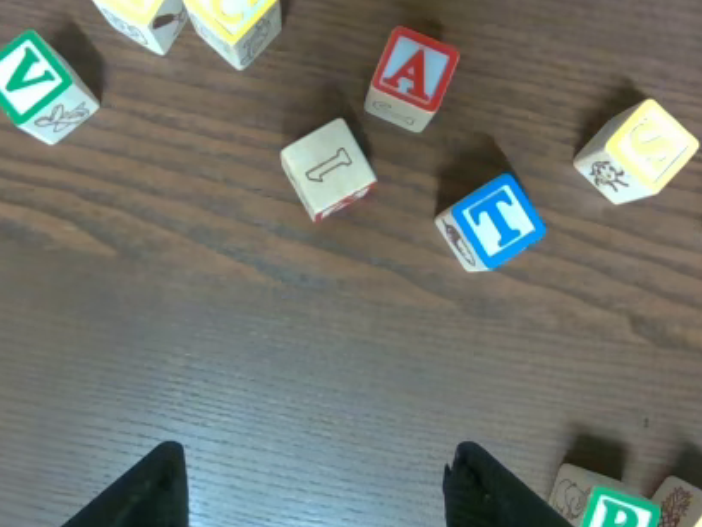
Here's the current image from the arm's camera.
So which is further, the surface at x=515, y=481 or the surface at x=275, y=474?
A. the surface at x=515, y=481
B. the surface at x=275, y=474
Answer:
B. the surface at x=275, y=474
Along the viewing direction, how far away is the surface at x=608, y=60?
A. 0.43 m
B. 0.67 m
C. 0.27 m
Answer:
C. 0.27 m
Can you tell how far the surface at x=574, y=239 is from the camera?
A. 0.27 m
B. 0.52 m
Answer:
A. 0.27 m
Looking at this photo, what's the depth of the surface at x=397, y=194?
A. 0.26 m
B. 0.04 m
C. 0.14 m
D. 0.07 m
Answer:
A. 0.26 m
